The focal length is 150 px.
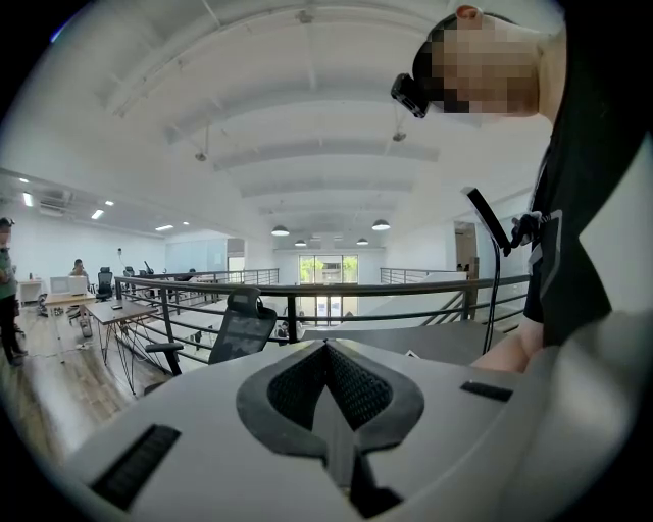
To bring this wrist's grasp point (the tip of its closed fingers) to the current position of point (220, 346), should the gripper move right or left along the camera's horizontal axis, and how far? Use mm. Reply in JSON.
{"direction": "left", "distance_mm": 707}

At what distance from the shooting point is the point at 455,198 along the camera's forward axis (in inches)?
109.83

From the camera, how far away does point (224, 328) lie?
2.944 feet

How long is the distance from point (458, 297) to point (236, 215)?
6.412 metres

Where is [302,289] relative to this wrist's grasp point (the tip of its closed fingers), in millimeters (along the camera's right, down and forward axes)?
(-177, 123, 923)

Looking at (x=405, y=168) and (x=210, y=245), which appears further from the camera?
(x=210, y=245)

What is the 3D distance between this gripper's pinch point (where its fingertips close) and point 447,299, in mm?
3384

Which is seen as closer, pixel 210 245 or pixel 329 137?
pixel 329 137

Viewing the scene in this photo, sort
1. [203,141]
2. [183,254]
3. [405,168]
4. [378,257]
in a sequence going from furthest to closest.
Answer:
[378,257], [183,254], [405,168], [203,141]

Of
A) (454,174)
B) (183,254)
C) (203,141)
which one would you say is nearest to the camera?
(203,141)

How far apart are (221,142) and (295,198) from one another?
3240mm

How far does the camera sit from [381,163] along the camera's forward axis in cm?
356.2

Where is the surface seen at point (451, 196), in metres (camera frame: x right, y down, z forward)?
(2.932, -1.591, 2.902)

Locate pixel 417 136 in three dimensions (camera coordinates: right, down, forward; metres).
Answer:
(1.921, -2.714, 2.446)

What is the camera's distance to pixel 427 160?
2988mm

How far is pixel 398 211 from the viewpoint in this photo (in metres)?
5.805

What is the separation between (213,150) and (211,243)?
12.361 feet

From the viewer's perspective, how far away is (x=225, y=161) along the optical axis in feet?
10.298

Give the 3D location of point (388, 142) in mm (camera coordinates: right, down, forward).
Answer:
(1355, -2709, 2790)

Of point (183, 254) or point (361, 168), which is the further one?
point (183, 254)

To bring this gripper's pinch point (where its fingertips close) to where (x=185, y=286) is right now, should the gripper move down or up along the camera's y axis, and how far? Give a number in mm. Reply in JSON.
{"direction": "down", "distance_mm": 161}

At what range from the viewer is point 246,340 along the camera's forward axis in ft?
2.577

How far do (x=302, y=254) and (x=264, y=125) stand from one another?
6103 millimetres

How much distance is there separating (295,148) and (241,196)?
276.6cm

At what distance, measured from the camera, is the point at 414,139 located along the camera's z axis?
2.554 metres

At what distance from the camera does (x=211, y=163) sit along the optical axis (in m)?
3.044

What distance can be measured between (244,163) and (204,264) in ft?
14.306
